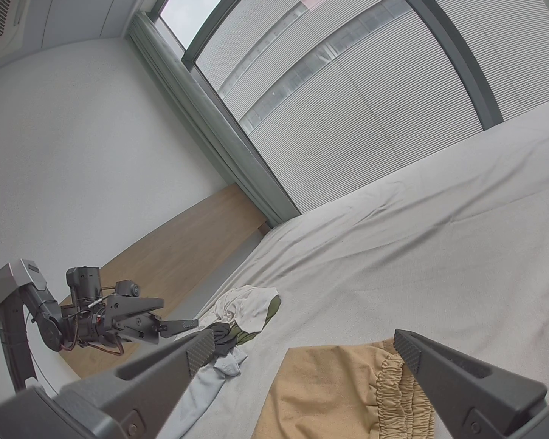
How far away does the spot at pixel column 455, row 113 sit from the point where this was shot?
69.2 centimetres
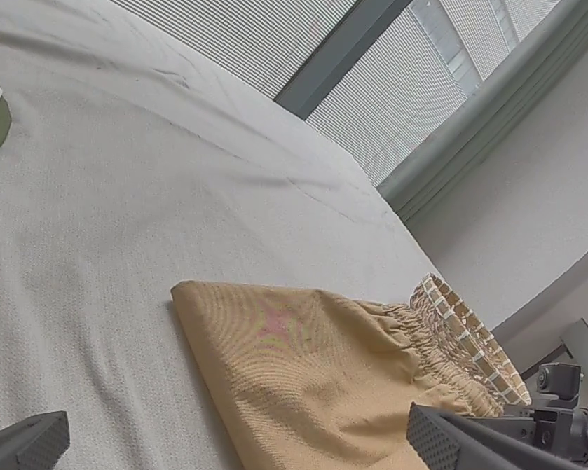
How far away does the spot at pixel column 392, row 170 sit from the point where this was shot?
189.5 centimetres
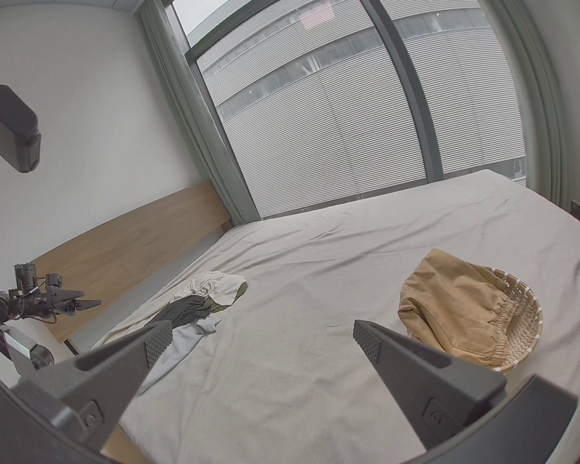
How far away does the spot at pixel column 187, row 155 sit from the point where this was shot?
146.8 centimetres
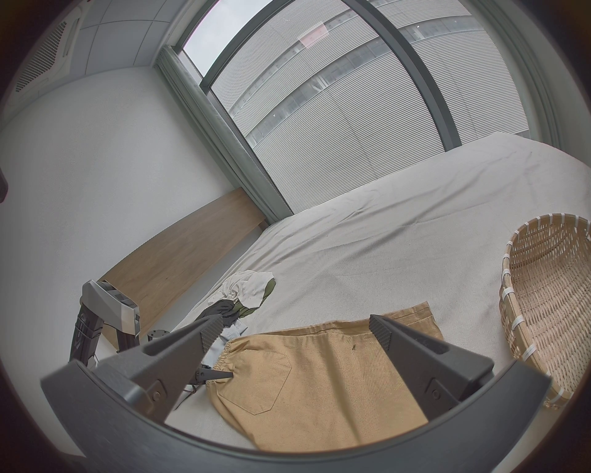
How far away does the spot at pixel column 301, row 324 sit from the point where this was shot?
33.6 centimetres
